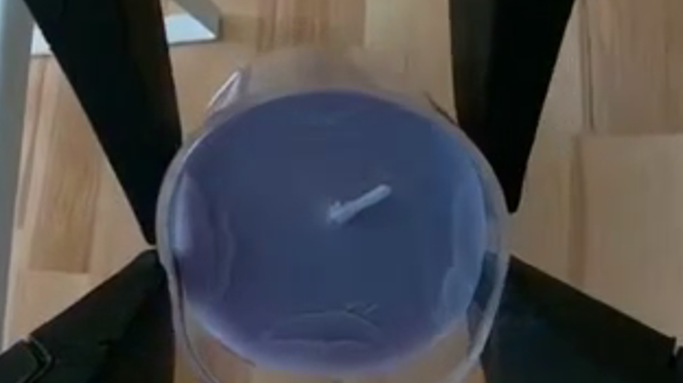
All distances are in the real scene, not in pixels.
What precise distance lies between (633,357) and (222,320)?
0.177 feet

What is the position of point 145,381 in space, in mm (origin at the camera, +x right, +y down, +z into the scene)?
(-24, 23, 84)

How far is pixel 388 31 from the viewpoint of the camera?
328mm

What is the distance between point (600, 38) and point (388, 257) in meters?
0.236

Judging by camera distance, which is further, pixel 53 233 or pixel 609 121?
pixel 53 233

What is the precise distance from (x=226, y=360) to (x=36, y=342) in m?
0.038

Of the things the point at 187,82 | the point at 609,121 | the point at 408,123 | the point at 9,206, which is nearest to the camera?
the point at 408,123

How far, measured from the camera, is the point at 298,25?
0.340m

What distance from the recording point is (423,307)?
0.345 feet

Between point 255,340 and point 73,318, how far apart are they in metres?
0.031

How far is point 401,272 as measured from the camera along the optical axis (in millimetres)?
104

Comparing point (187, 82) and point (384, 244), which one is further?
point (187, 82)

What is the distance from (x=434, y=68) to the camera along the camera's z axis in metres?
0.320

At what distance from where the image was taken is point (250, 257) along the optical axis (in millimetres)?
101

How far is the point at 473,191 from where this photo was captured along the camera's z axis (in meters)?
0.103

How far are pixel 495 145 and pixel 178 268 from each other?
0.050 m

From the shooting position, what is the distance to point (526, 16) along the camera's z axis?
9.8 cm

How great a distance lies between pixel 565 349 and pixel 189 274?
0.050 meters

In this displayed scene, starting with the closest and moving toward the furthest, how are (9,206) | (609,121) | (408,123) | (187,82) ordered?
(408,123), (9,206), (609,121), (187,82)

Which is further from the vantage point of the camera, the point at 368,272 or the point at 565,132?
the point at 565,132

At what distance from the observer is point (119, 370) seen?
0.074 meters

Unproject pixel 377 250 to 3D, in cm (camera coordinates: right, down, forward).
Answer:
(0.5, 0.8, 10.3)

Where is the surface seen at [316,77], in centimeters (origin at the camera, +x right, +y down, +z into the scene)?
(-0.4, -1.7, 10.7)
